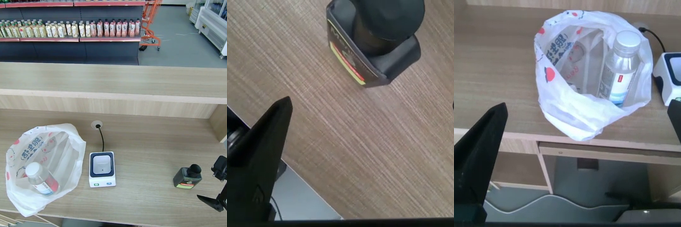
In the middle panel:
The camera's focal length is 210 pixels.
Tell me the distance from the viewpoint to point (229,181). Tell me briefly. Around 7.6 cm.
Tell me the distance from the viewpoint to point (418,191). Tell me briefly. Around 26.2 cm.
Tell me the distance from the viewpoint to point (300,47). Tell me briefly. Around 23.0 cm.
